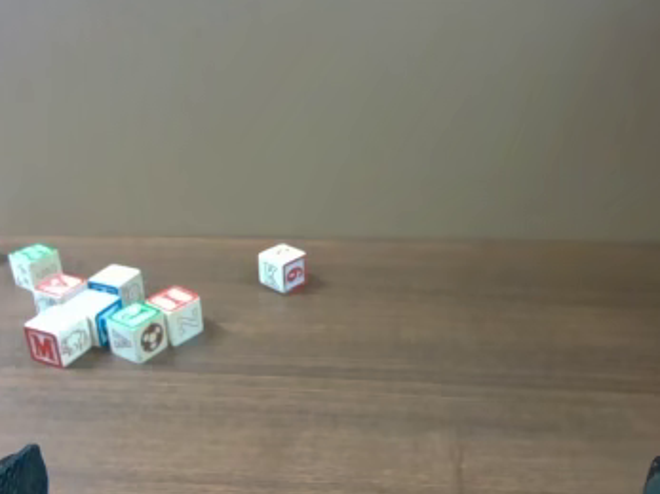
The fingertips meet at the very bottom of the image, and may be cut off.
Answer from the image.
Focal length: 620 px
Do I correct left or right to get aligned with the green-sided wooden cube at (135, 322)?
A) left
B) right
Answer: A)
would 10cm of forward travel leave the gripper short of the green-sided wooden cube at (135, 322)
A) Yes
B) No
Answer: A)
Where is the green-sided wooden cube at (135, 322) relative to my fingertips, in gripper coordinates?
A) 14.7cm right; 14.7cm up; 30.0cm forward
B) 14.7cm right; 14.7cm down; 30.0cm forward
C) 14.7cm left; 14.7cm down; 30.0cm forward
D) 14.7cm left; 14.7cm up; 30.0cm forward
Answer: C)
